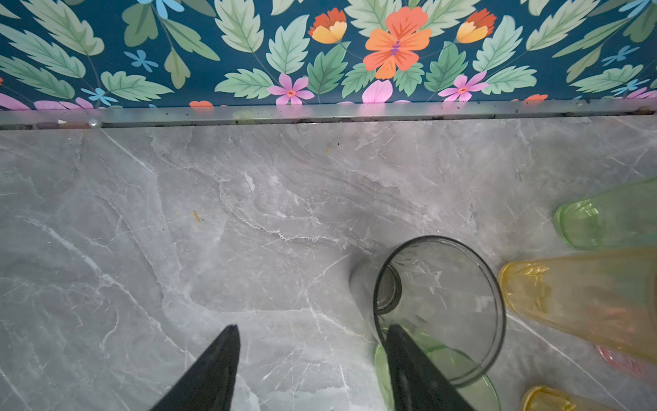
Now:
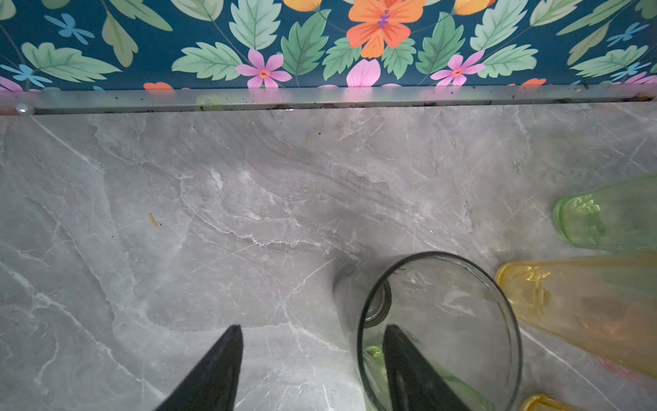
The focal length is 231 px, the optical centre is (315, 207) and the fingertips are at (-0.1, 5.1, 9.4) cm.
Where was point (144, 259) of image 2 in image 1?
[189, 248]
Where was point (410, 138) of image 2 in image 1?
[419, 148]
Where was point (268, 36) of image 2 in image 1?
[297, 63]
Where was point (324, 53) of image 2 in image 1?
[343, 76]
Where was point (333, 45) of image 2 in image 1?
[351, 69]
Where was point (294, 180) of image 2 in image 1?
[315, 184]
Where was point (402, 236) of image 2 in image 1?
[411, 235]
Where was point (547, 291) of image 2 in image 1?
[548, 286]
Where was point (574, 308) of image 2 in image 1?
[574, 301]
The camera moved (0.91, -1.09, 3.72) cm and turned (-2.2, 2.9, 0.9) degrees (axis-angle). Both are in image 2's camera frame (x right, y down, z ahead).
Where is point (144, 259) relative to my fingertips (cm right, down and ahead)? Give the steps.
In image 1: (189, 248)
Lens distortion: small
Corrected for the turn = (189, 248) rotated by (2.2, -2.9, -0.9) degrees = (175, 242)
Shift in x = 175 - 144 = 31 px
Pixels from centre = 175 - 315 = -140 px
Depth = (focal length * move right - pixels from centre * move ahead) / shift = (231 * 0.91 - (-140) * 3.72) / 31 = (210.21 - (-520.8)) / 31 = 731.01 / 31 = 23.6 cm
Right of the camera ≈ -17.4 cm
Down from the camera ≈ 5.0 cm
From the fingertips = (right, down, depth) - fingertips = (-17.4, 5.0, 23.6) - (-0.1, 5.1, 9.4) = (-17.3, -0.1, 14.2) cm
Between the fingers? no
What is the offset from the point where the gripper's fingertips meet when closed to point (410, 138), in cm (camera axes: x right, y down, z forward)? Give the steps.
In image 1: (419, 148)
Lens distortion: small
Corrected for the turn = (419, 148) rotated by (2.2, -2.9, -0.9) degrees = (405, 138)
Shift in x = 405 - 410 = -5 px, too small to triangulate
Depth ≈ 28.3 cm
Right of the camera ≈ 11.6 cm
Down from the camera ≈ -7.9 cm
From the fingertips = (right, down, depth) - fingertips = (11.6, -7.9, 28.3) - (-0.1, 5.1, 9.4) = (11.7, -13.0, 18.9) cm
Between the fingers? no
